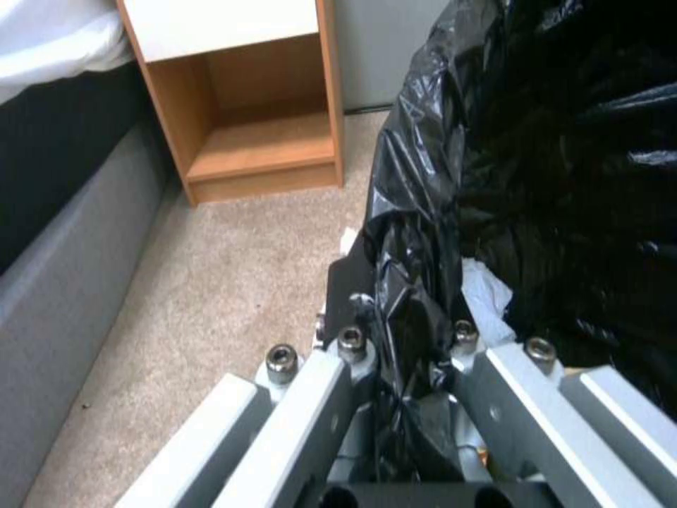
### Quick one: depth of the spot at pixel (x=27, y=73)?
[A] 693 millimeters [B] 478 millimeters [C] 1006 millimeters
B

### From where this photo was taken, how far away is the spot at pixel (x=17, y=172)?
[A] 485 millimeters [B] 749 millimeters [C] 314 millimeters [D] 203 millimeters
A

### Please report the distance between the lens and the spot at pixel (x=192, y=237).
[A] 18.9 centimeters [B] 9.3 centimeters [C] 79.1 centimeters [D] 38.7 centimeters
C

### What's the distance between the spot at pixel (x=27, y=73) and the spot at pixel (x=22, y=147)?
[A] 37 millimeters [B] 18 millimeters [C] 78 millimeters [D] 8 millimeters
C

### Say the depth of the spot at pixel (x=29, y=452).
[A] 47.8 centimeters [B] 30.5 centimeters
A

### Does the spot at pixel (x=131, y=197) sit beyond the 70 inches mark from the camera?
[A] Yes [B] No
B

